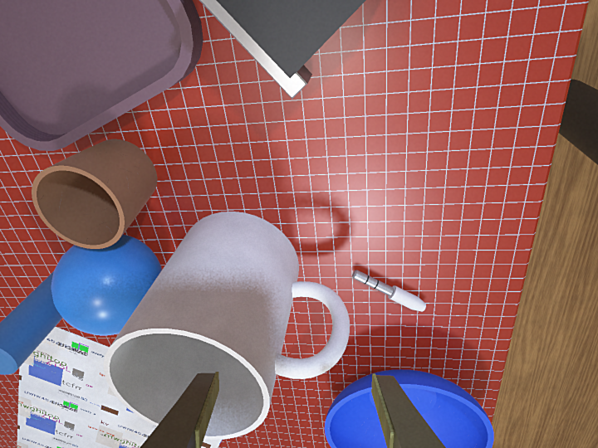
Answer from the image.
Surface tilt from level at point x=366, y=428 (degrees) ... 38 degrees
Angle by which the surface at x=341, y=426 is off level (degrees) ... 53 degrees
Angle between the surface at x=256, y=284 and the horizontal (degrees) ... 90 degrees
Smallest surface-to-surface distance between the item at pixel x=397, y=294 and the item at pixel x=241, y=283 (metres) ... 0.022 m
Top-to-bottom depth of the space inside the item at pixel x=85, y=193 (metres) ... 0.047 m
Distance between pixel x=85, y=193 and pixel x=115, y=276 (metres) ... 0.057 m
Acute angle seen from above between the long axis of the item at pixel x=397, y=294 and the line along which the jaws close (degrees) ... 25 degrees
